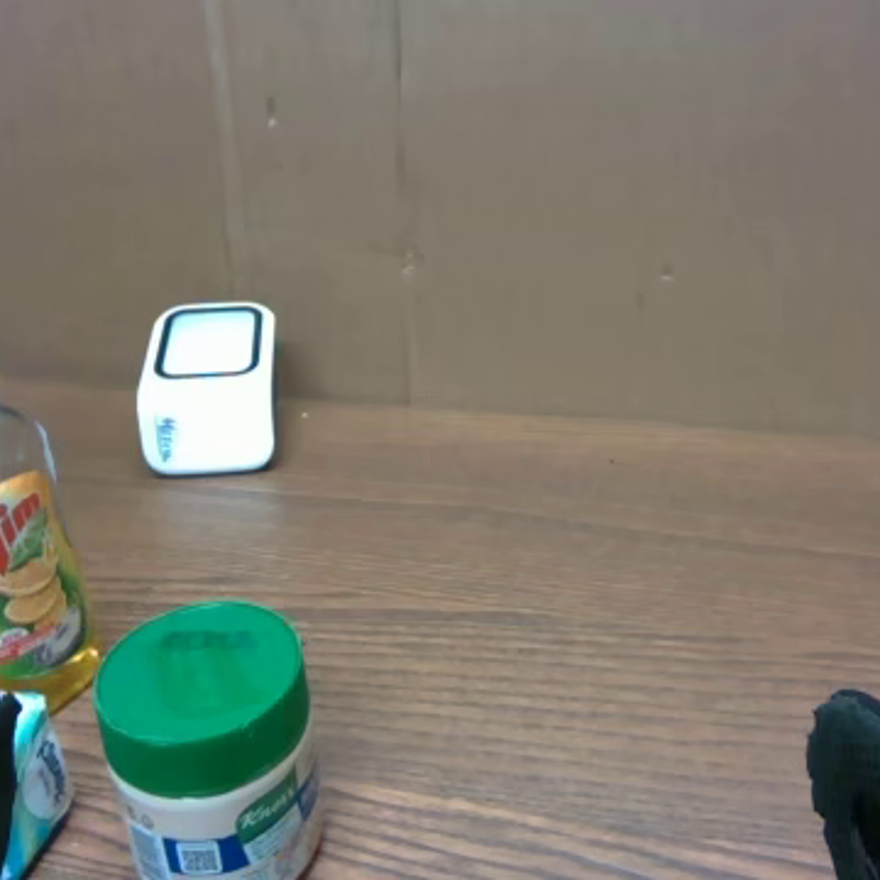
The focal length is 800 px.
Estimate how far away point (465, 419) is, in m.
0.630
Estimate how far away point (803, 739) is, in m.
0.328
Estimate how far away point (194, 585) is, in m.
0.434
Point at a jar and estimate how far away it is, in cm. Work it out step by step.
Position in the image: (204, 685)
Opposite edges: (105, 755), (310, 733)
Size in the image = sqrt((310 - 105)^2 + (755 - 733)^2) = 206 px
Real size ≈ 6.1 cm
Depth = focal length * real size / size in the image = 800 * 6.1 / 206 = 23.7 cm
